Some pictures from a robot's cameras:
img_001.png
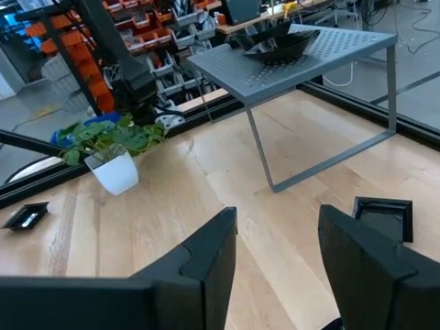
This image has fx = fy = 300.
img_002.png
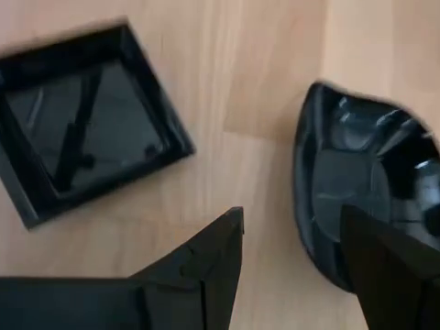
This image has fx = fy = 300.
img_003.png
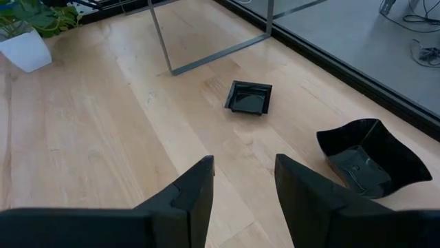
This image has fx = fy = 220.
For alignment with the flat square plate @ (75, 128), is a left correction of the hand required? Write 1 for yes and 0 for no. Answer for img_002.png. 1
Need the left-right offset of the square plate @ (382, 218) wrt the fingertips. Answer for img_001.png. Close to 14.5 cm to the right.
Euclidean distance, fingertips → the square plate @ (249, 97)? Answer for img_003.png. approx 24.6 cm
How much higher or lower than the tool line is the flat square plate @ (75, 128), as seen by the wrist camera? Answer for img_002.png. Just 3.0 cm up.
